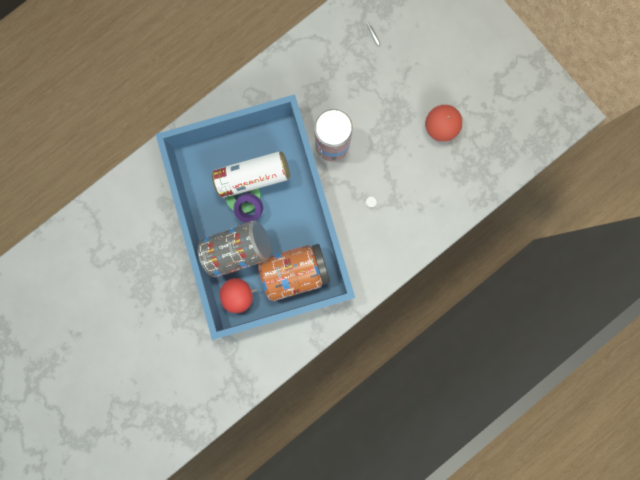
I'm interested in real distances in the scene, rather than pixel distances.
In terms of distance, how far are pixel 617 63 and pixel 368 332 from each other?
113.0 centimetres

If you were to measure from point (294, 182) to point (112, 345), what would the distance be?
45.7 centimetres

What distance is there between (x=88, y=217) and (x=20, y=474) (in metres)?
0.487

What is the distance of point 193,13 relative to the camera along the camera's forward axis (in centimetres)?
194.0

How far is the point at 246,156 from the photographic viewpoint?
107.9 cm

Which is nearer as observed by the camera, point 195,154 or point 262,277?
point 262,277

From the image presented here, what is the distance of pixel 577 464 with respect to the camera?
1.813 meters

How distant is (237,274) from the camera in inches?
41.74

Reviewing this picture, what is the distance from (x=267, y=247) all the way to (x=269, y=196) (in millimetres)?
124

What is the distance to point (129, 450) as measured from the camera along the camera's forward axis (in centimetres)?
103.7

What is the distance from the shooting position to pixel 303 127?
1009mm

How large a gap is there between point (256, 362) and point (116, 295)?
29.2 cm

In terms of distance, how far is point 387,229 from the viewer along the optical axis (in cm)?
106.9

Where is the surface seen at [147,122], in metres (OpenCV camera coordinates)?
(-0.584, -0.398, 1.909)

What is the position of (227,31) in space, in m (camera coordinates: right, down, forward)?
(-0.317, -0.715, 1.935)

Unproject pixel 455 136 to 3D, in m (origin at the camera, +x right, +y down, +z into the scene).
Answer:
(0.251, -0.192, 1.045)

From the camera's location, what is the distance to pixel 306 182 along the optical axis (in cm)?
107.4

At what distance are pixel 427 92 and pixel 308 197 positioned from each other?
0.308m

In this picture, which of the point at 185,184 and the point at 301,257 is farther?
the point at 185,184

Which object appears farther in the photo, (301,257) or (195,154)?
(195,154)

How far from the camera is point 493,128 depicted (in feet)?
3.559
